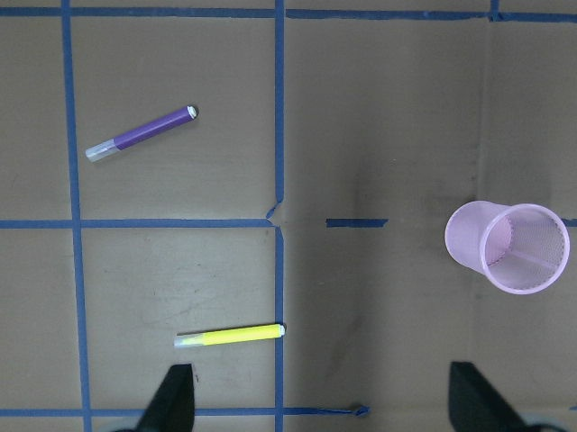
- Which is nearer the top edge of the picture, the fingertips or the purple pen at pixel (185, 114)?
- the purple pen at pixel (185, 114)
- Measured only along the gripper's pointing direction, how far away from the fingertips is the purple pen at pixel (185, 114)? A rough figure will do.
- 33 centimetres
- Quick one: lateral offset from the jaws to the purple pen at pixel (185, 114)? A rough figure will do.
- 13 centimetres left
